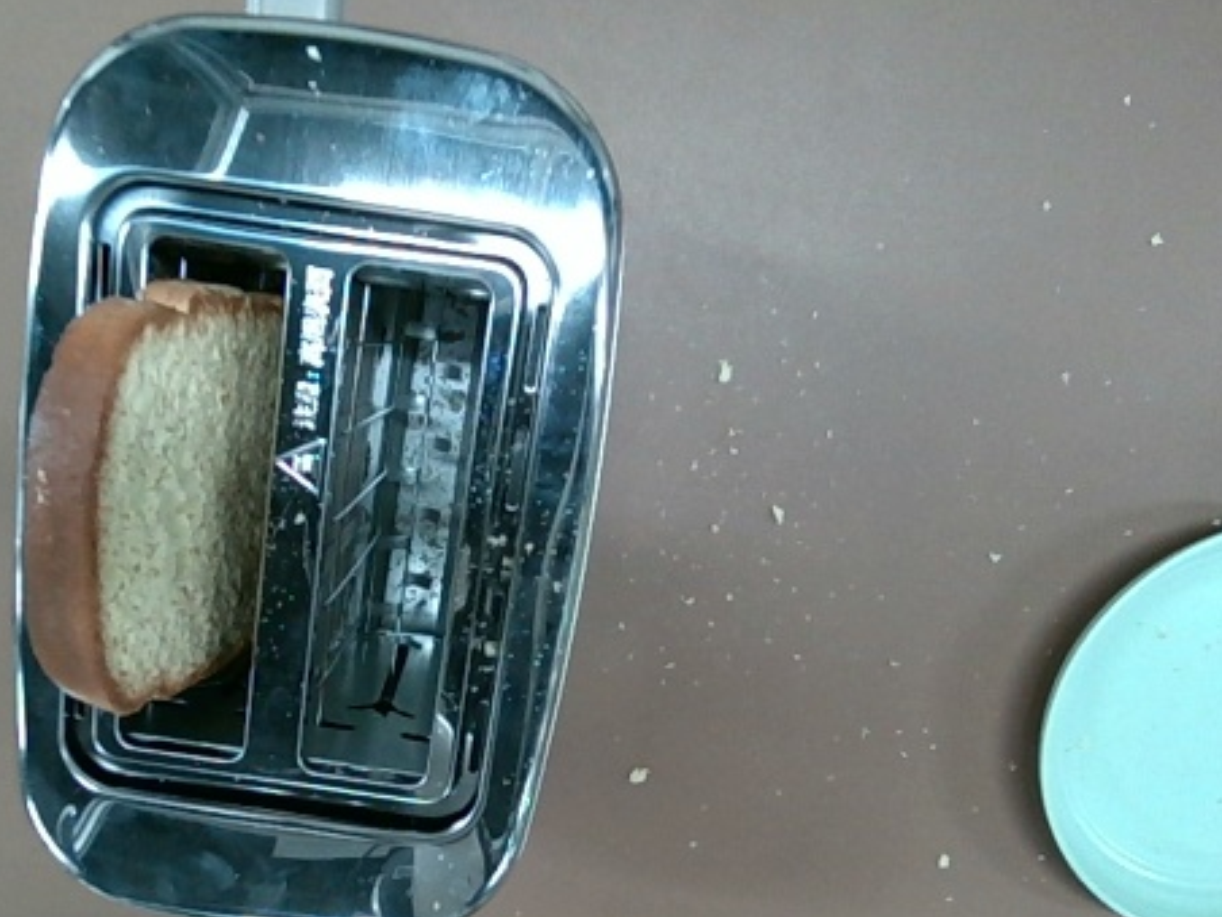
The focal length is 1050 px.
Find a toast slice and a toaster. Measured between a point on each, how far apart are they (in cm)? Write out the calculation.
Toast slice: pixel (150, 428), depth ~ 24.3 cm
Toaster: pixel (414, 187), depth ~ 25.3 cm
Difference across the image ~ 8.6 cm
Depth difference = 25.3 - 24.3 = 1.0 cm
Total distance = sqrt(difference across the image**2 + depth difference**2) = sqrt(8.6**2 + 1.0**2) = 8.7 cm
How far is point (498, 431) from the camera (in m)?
0.27
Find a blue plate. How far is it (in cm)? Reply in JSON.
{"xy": [1182, 729], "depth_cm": 46.7}
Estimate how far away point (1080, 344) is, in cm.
43.3
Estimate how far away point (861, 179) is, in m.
0.42
